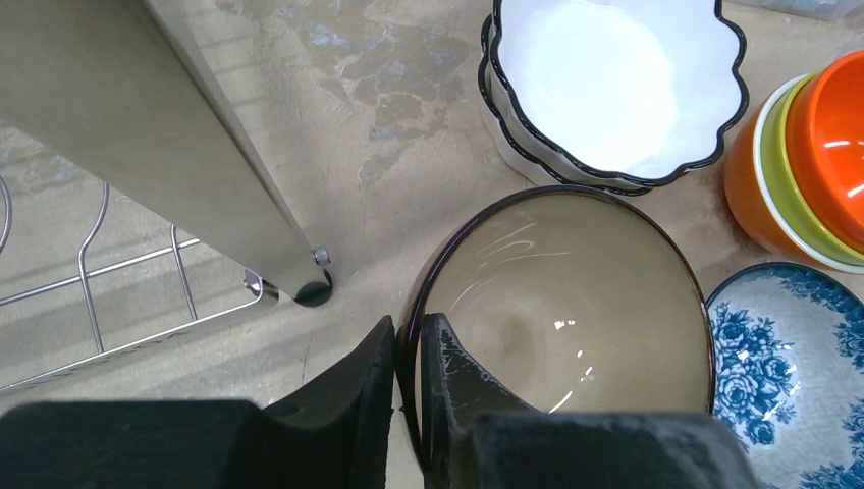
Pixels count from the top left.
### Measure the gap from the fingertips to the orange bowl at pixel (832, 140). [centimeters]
about 27.8 cm

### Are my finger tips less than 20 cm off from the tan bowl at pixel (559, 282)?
yep

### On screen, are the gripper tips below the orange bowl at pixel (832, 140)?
yep

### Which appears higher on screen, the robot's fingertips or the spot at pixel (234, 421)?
the robot's fingertips

